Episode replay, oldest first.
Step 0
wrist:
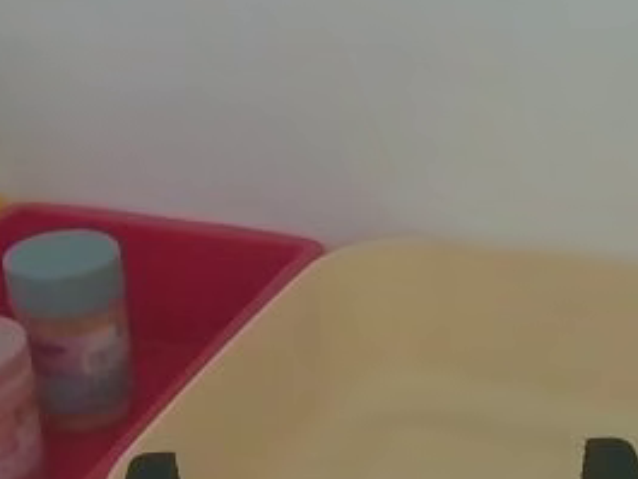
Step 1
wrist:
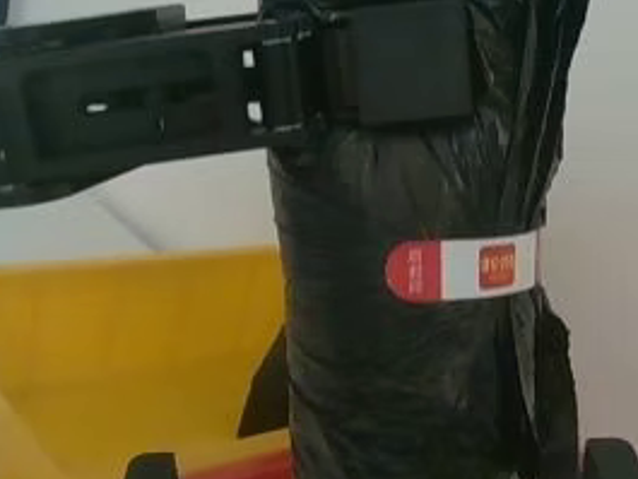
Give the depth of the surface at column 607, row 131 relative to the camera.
Approximately 43.6 cm.
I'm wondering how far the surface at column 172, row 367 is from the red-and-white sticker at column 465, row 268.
Approximately 42.1 cm.
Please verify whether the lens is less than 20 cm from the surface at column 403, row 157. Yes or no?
Yes.
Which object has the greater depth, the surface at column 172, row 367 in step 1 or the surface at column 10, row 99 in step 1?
The surface at column 172, row 367 in step 1.
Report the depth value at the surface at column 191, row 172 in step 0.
Approximately 47.7 cm.
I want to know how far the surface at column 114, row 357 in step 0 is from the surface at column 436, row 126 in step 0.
Approximately 17.5 cm.
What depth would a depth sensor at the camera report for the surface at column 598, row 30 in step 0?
Approximately 38.5 cm.
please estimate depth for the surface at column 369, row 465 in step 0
Approximately 39.2 cm.
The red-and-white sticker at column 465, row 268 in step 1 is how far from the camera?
Approximately 14.8 cm.
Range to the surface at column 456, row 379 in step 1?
Approximately 15.3 cm.
